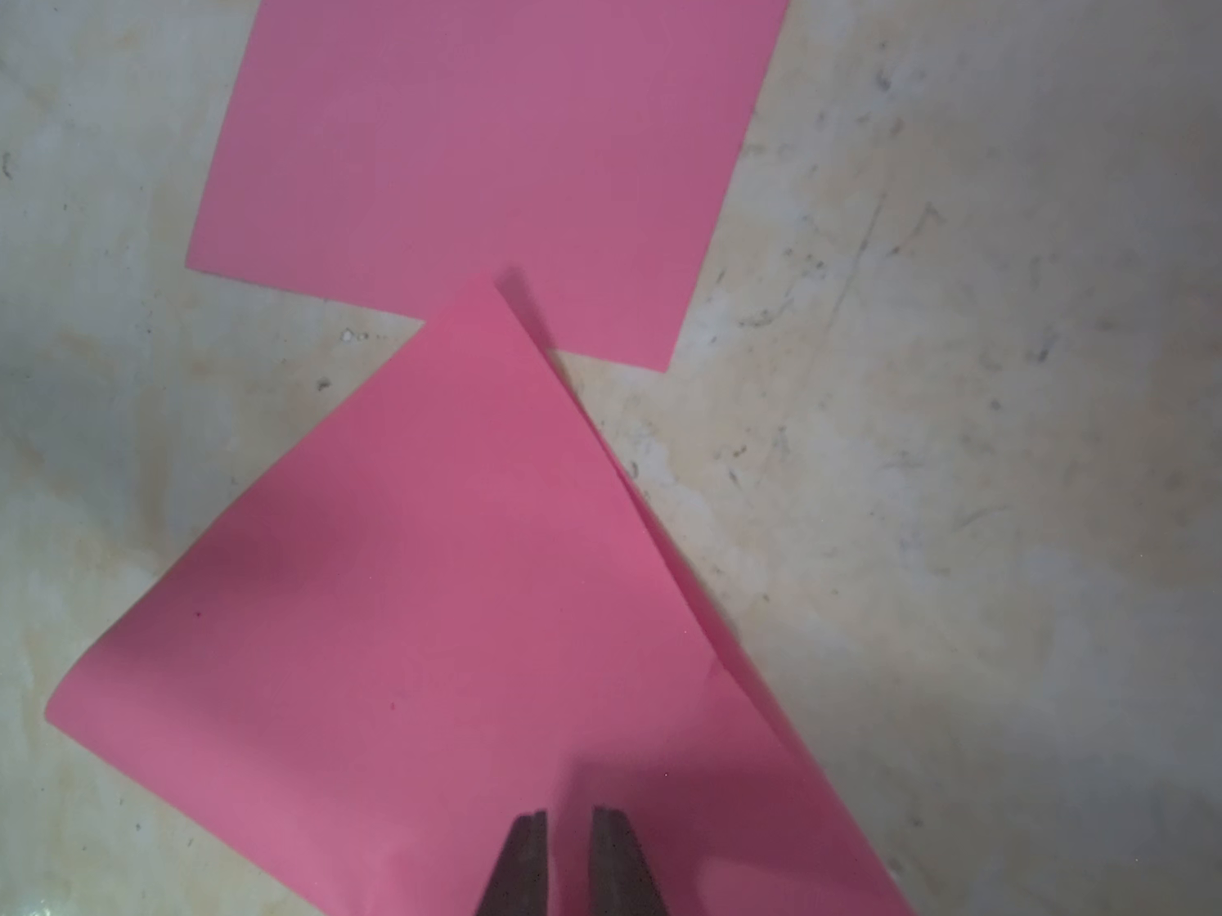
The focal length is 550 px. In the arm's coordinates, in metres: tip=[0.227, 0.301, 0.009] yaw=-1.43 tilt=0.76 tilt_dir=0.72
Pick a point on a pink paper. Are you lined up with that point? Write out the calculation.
Pink paper: at (418, 654)
Spot straight below the gripper: (578, 824)
Error right in the picture: about -0.039 m
Error up in the picture: about 0.026 m
Picture right, in the arm's axes = (cos(yaw), sin(yaw)) = (cos(-1.43), sin(-1.43)) = (0.140, -0.990)
Picture up, in the arm's axes = (-sin(yaw), cos(yaw)) = (0.990, 0.140)
Move = error right * picture right + error up * picture up = -0.039 * (0.140, -0.990) + 0.026 * (0.990, 0.140) = (0.020, 0.042) m
Goal = tip + move = (0.227, 0.301) + (0.020, 0.042) = (0.247, 0.343) m
Length of the move = sqrt(0.020^2 + 0.042^2) = 0.047 m
Lined up (within 0.02 m)? 0.047 >= 0.02, so no
